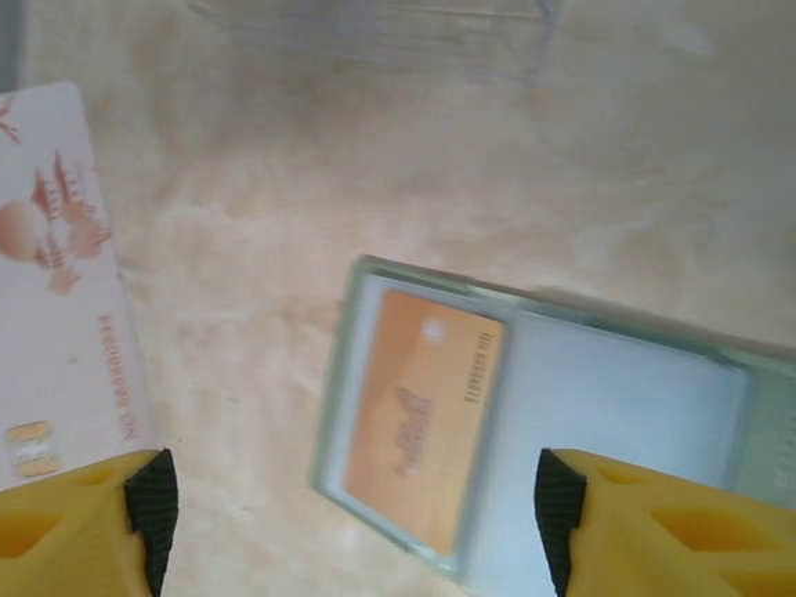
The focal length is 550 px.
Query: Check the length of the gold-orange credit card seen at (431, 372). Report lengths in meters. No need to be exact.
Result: Around 0.09 meters, longest side.
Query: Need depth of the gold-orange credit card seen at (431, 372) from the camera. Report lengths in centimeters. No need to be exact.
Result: 20 centimeters, roughly.
